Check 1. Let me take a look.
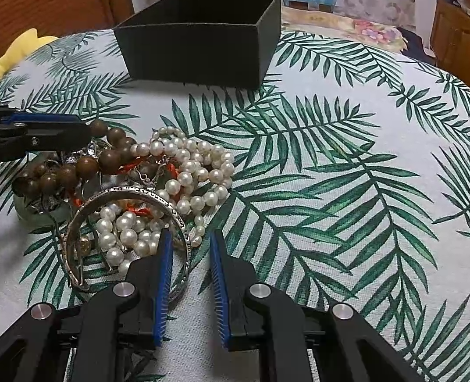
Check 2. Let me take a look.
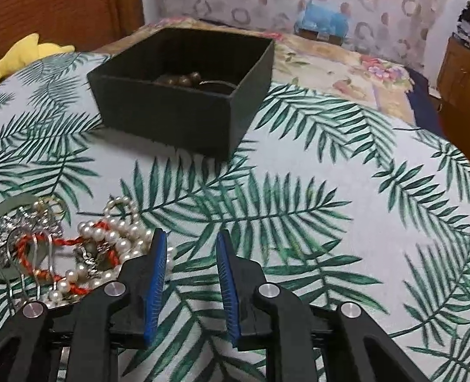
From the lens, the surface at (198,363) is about 11.5 cm away.
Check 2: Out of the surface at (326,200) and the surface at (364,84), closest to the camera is the surface at (326,200).
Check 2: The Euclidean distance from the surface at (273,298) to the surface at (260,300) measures 0.4 cm.
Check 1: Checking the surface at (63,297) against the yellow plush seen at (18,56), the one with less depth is the surface at (63,297).
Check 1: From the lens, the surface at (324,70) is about 22.5 cm away.
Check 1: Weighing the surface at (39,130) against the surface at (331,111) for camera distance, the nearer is the surface at (39,130).
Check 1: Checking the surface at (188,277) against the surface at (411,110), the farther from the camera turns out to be the surface at (411,110).
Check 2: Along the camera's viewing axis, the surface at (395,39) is 145.5 cm out.
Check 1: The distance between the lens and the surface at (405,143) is 16.9 cm.
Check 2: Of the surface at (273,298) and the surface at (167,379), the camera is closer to the surface at (273,298).
